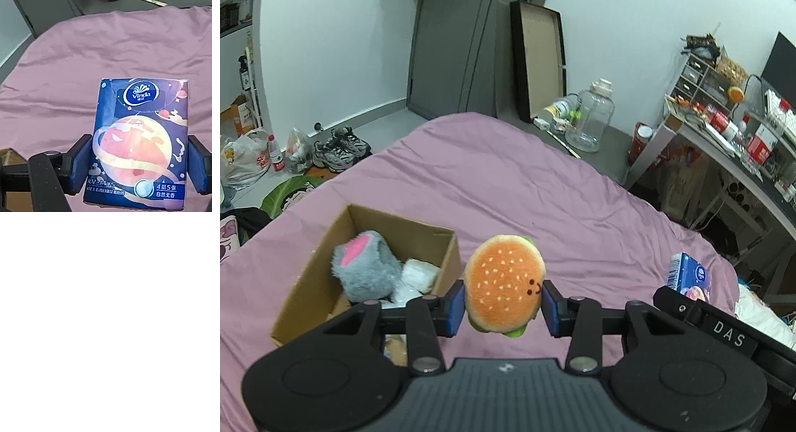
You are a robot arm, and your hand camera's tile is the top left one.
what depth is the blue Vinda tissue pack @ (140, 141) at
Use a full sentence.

The camera depth at the blue Vinda tissue pack @ (140, 141) is 12.1 centimeters.

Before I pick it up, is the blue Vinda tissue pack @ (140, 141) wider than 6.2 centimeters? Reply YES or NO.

NO

